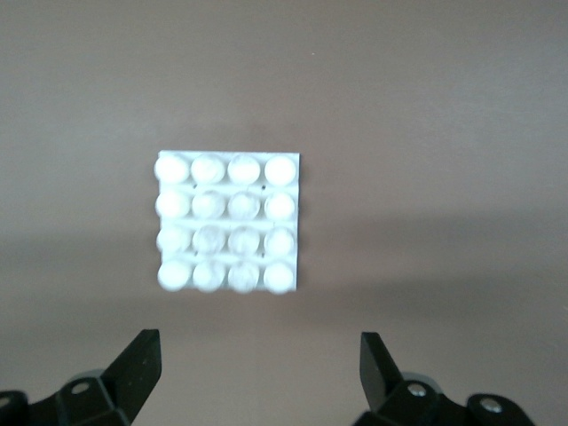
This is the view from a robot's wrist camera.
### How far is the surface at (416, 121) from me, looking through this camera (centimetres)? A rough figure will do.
31 cm.

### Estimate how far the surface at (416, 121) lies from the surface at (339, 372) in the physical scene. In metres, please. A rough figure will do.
0.25 m.

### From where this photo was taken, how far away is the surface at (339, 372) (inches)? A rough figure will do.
13 in.

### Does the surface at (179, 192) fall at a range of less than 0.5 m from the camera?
Yes.

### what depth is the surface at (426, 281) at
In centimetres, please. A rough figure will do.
32 cm.

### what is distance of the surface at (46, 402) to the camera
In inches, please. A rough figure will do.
4 in.

